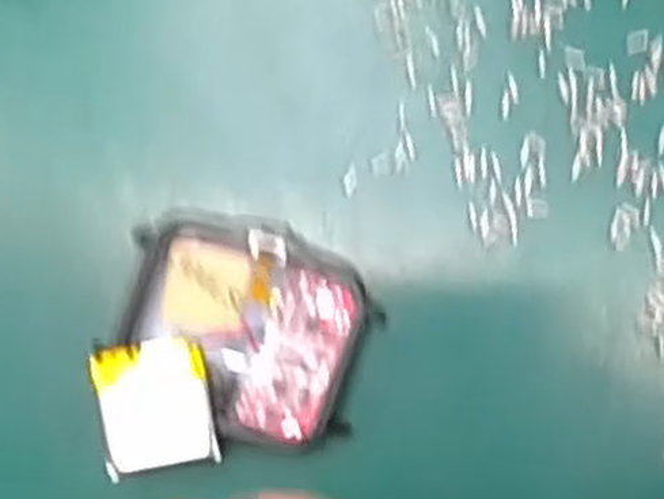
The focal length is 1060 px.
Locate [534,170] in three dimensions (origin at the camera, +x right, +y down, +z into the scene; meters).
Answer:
(0.041, -0.016, 0.211)

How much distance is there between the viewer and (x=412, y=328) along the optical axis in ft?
0.694

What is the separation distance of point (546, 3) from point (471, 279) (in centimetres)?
5.8

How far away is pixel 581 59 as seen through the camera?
212 millimetres

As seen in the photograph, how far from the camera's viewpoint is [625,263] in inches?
8.24

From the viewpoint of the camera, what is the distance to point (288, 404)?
0.658 ft

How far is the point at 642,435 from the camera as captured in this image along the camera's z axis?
20.7 centimetres

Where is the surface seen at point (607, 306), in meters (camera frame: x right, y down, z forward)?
(0.056, 0.012, 0.209)

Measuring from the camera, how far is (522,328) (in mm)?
211

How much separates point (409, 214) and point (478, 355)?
0.104 feet

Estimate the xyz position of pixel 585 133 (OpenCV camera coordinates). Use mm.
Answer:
(51, -23, 211)

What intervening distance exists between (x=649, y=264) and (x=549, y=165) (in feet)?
0.094

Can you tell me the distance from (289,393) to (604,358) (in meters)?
0.064

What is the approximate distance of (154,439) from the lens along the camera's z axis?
0.641ft

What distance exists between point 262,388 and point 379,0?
80 mm

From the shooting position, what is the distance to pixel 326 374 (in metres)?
0.201

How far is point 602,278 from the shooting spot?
21.0 cm

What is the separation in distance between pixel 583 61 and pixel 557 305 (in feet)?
0.164
